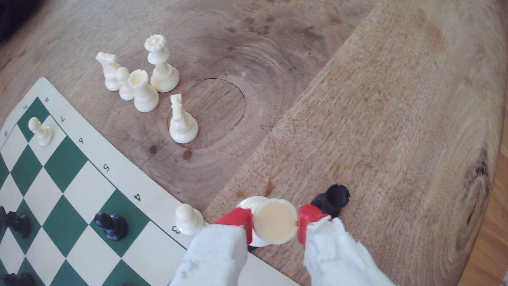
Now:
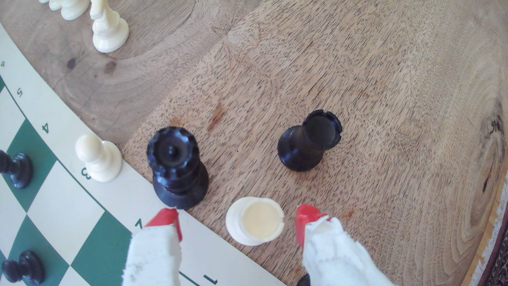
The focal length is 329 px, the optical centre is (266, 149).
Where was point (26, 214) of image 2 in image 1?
[121, 258]
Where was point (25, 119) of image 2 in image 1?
[116, 189]
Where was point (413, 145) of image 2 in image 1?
[406, 198]
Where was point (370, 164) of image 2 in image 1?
[374, 214]
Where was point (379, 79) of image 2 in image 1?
[381, 153]
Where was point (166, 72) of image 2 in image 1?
[230, 159]
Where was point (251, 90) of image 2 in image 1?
[290, 171]
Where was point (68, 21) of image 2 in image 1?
[142, 113]
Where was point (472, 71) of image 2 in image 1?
[459, 130]
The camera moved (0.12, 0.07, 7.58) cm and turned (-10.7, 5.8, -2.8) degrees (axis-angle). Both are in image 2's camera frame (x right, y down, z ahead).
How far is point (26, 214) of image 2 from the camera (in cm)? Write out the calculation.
In image 1: (121, 258)
Lens distortion: too large to triangulate
Estimated depth ≈ 11.8 cm
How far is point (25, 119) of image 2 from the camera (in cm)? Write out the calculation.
In image 1: (116, 189)
Lens distortion: too large to triangulate
Estimated depth ≈ 13.0 cm
